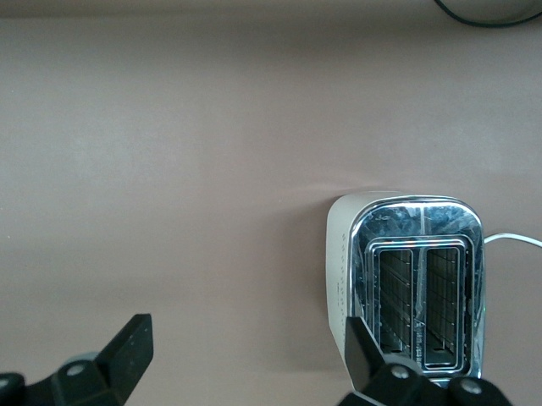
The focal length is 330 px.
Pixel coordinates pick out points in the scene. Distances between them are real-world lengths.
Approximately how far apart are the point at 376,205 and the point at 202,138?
11.76 inches

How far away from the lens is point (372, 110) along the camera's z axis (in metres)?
0.522

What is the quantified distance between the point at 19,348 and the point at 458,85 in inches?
33.43

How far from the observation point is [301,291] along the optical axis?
545mm

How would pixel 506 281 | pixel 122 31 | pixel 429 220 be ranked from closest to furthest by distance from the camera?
pixel 429 220 → pixel 122 31 → pixel 506 281

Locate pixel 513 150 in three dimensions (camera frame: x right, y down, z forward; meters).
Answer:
(0.392, -0.089, 0.530)

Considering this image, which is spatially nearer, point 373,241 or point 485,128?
point 373,241

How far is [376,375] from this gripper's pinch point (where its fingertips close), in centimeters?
7.4

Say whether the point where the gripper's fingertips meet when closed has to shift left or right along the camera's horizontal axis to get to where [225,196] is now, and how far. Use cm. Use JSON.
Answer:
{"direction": "left", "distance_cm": 6.6}

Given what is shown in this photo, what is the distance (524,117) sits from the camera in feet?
1.723

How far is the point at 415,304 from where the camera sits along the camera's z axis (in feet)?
1.208

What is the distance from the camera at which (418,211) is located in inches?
14.00

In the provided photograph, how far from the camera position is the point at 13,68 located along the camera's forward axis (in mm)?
516

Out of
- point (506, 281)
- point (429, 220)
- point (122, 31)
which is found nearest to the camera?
point (429, 220)

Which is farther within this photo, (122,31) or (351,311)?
(122,31)

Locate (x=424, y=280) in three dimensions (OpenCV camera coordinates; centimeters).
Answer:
(16.9, 8.5, 36.4)

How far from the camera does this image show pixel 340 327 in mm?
417

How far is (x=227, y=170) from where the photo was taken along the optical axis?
20.81 inches

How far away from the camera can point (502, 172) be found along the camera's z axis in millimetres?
532

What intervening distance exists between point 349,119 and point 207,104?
0.228m

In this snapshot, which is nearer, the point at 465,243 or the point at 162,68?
the point at 465,243

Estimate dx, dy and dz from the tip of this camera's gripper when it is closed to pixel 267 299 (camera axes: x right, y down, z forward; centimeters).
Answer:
(0.1, 10.0, 38.2)

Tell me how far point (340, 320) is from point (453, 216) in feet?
0.612

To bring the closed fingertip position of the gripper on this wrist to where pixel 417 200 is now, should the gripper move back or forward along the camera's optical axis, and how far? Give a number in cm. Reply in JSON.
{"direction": "forward", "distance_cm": 19.5}

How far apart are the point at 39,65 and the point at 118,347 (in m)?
0.575

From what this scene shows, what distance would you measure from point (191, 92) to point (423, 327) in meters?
0.461

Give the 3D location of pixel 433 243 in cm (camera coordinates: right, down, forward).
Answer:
(17.5, 4.3, 35.7)
